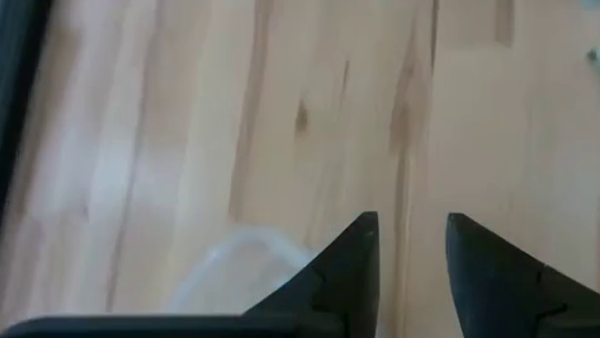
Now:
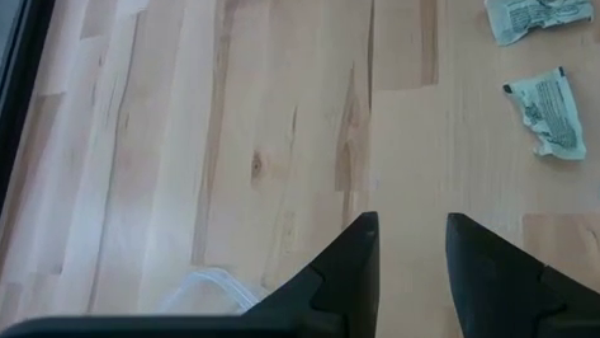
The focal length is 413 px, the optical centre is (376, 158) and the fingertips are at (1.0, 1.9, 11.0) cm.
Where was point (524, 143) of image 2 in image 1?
out of view
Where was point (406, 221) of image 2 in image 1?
[467, 191]
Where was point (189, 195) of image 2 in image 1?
[227, 144]
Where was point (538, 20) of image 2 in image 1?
out of view
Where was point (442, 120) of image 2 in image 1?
[514, 84]
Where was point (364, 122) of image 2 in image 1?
[425, 81]
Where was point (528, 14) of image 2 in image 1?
out of view
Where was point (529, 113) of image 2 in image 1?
out of view
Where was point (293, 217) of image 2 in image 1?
[341, 177]
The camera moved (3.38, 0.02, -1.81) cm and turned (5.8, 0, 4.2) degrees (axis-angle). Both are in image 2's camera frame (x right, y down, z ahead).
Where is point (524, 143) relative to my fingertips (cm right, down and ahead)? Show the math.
Same point in image 1: out of view, so can't triangulate
Depth ≈ 22.2 cm
Right of the camera = (x - centre x) · depth / focal length = (524 - 376) · 22.2 / 413 = 8.0 cm
Down from the camera = (y - centre y) · depth / focal length = (143 - 158) · 22.2 / 413 = -0.8 cm
Offset = (right, down, depth) - fingertips = (8.0, -0.8, 22.2) - (1.0, 1.9, 11.0) = (7.0, -2.7, 11.2) cm
Is that point where the fingertips would close? no
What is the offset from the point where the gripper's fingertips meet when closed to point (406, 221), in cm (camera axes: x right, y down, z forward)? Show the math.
Same point in image 1: (467, 191)
Lens distortion: small
Corrected for the turn = (467, 191) rotated by (-5.8, 0, -4.2) degrees = (472, 227)
Shift in x = 472 - 406 = 66 px
Pixels from centre = 472 - 376 = 96 px
Depth = (focal length · move right - pixels from centre · move ahead) / shift = (413 · 3.38 - 96 · (-1.81)) / 66 = (1395.94 - (-173.76)) / 66 = 1569.7 / 66 = 23.8 cm
Right of the camera = (x - centre x) · depth / focal length = (406 - 376) · 23.8 / 413 = 1.7 cm
Down from the camera = (y - centre y) · depth / focal length = (221 - 158) · 23.8 / 413 = 3.6 cm
Offset = (right, down, depth) - fingertips = (1.7, 3.6, 23.8) - (1.0, 1.9, 11.0) = (0.7, 1.7, 12.8) cm
Is that point where the fingertips would close? no
